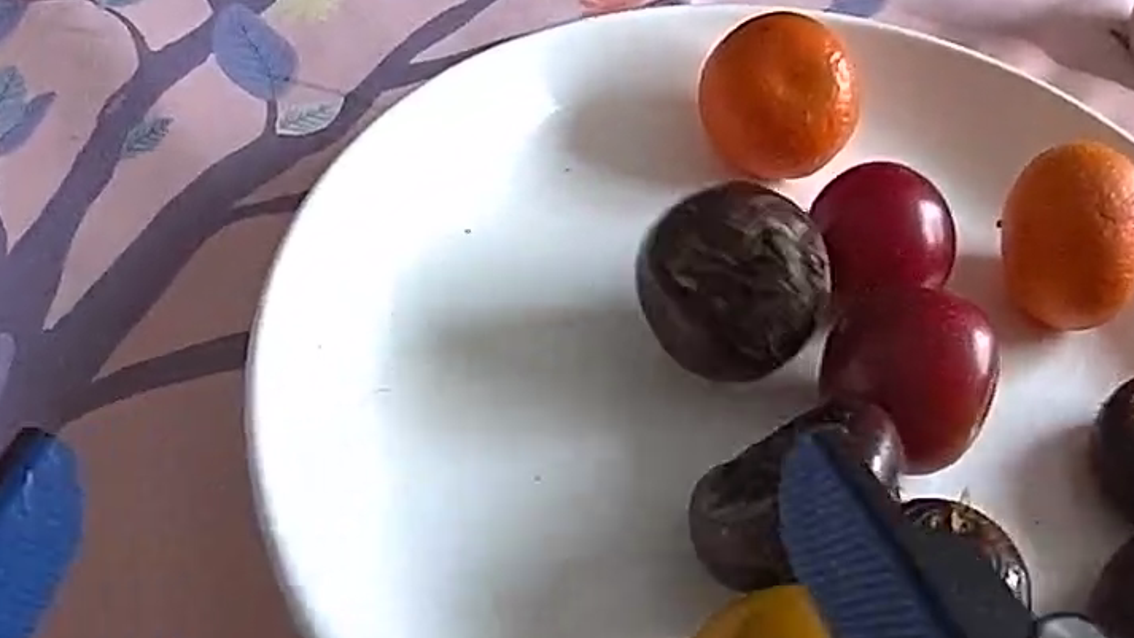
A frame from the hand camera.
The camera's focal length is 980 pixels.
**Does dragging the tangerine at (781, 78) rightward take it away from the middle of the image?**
yes

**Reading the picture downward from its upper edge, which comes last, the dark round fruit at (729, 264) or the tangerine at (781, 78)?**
the dark round fruit

